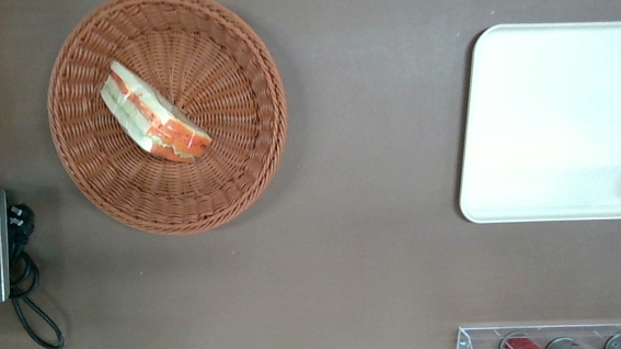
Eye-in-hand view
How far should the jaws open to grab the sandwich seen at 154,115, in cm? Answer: Around 6.3 centimetres.
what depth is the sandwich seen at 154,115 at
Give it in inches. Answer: Around 20.0 inches.
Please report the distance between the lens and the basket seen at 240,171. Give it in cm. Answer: Around 57.1 centimetres.
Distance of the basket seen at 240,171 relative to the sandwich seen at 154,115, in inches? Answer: Around 5.1 inches.
